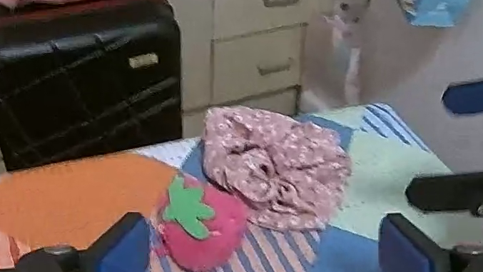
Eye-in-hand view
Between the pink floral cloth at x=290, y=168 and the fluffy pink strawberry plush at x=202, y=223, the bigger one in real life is the pink floral cloth.
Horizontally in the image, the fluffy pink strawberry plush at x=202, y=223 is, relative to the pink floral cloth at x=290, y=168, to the left.
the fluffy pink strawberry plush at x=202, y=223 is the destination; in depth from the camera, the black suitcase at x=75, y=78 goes closer
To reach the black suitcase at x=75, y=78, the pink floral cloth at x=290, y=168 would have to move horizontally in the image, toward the left.
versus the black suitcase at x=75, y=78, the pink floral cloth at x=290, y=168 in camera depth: closer
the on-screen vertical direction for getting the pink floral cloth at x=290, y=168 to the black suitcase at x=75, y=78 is up
